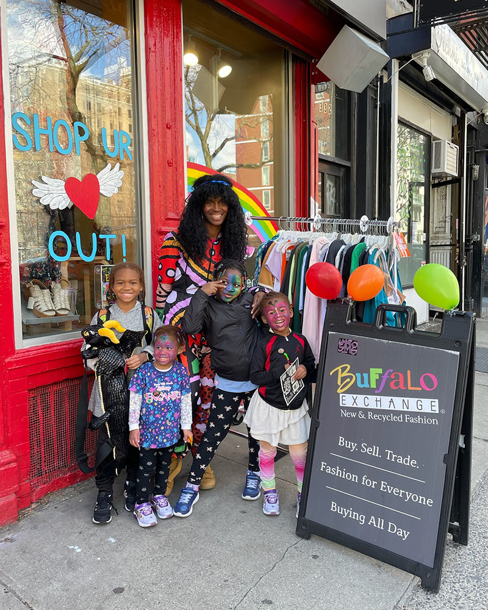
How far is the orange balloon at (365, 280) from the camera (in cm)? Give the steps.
Edge pixels: (365, 264), (365, 301)
True span ~ 19.8 cm
Span in the image = 301 - 264 = 37 px
Focal length ~ 480 px
Distance from the camera = focal length * true span / span in the image = 480 * 19.8 / 37 = 256.9 cm
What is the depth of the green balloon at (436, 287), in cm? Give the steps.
Edge pixels: (437, 263), (437, 307)
True span ~ 21.9 cm
Span in the image = 307 - 263 = 44 px
Distance from the camera = focal length * true span / span in the image = 480 * 21.9 / 44 = 238.9 cm
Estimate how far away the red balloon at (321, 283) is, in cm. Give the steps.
Edge pixels: (323, 261), (323, 299)
True span ~ 20.8 cm
Span in the image = 299 - 261 = 38 px
Distance from the camera = focal length * true span / span in the image = 480 * 20.8 / 38 = 262.7 cm
